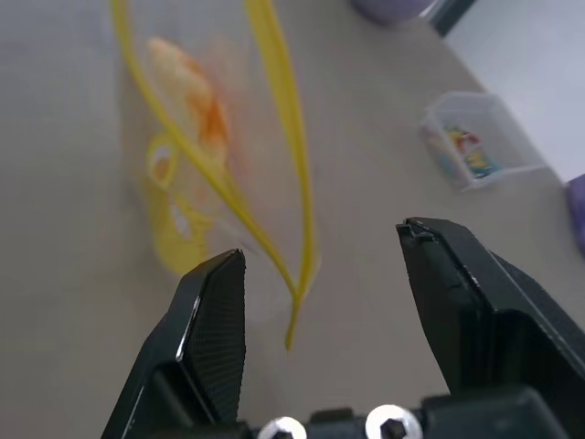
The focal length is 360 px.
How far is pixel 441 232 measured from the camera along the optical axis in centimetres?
7.7

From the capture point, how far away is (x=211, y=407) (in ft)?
0.217

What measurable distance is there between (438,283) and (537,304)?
1.6cm

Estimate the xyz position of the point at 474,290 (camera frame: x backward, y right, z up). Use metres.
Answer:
(-0.064, 0.033, -0.013)

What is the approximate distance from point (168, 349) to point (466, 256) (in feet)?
0.188

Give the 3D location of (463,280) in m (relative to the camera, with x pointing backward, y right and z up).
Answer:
(-0.066, 0.033, -0.011)

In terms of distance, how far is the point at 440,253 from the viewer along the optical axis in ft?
0.240

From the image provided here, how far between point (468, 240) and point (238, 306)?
0.057 meters

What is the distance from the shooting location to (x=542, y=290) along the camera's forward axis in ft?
0.205

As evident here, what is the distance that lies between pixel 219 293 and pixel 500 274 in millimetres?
57

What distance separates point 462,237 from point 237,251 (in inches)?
2.34

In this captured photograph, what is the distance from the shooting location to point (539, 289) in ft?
0.205

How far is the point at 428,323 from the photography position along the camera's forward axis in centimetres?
7.9

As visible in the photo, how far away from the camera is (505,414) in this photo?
4.9cm

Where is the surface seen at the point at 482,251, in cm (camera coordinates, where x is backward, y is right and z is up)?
(-7.0, 3.8, -0.6)

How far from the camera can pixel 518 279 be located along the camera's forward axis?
0.064 meters

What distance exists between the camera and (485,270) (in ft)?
0.214
